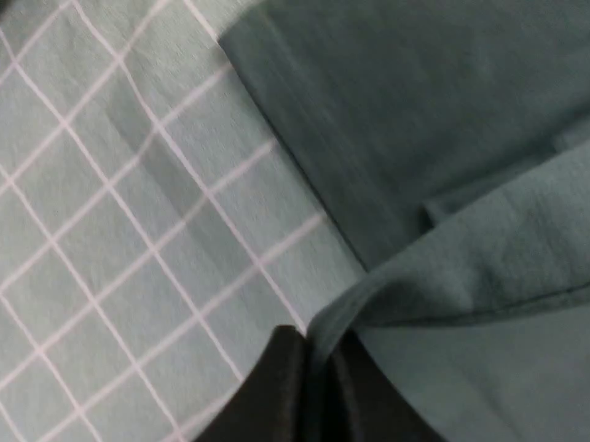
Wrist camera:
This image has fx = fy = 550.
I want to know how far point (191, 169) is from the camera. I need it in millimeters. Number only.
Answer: 270
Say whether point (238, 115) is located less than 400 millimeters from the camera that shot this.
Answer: yes
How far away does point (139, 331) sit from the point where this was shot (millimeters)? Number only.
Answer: 290
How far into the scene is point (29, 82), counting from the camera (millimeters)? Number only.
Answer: 297
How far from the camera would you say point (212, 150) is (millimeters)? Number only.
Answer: 265
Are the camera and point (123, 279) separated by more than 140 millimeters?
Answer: yes
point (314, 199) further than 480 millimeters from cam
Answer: no
